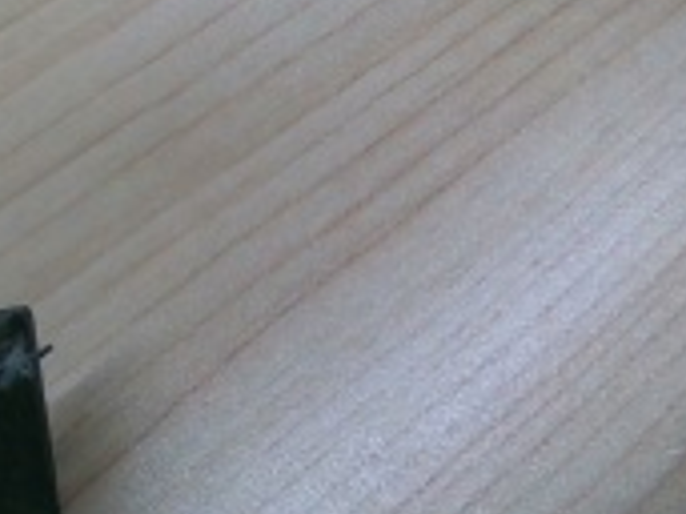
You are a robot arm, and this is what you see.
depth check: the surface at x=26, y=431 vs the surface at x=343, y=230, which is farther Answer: the surface at x=343, y=230
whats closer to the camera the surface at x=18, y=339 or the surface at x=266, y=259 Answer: the surface at x=18, y=339
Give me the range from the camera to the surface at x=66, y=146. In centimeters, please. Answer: 11.8 cm
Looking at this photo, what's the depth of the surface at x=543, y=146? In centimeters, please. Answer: 11.4 cm
